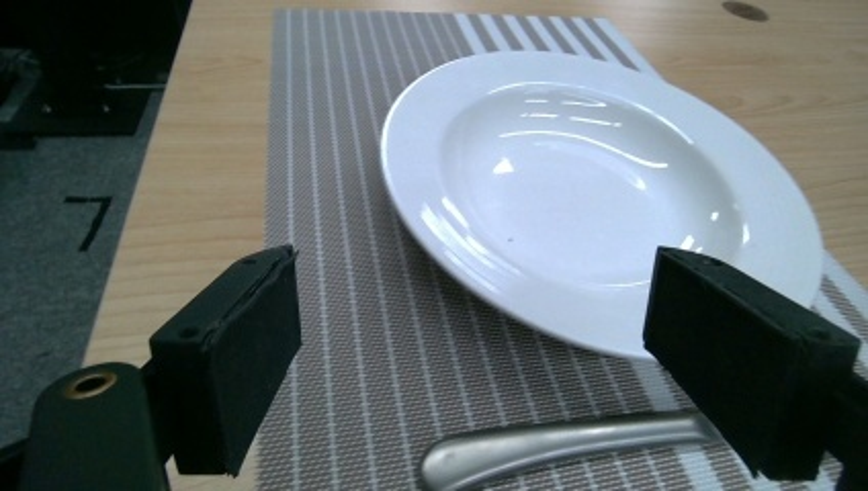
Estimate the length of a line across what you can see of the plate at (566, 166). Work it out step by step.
Real size ≈ 20.3 cm
Edge pixels: (389, 111), (812, 299)
Size in pixels = sqrt((812 - 389)^2 + (299 - 111)^2) = 463 px
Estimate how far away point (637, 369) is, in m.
0.189
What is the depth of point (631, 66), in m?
0.366
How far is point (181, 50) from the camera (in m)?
0.308
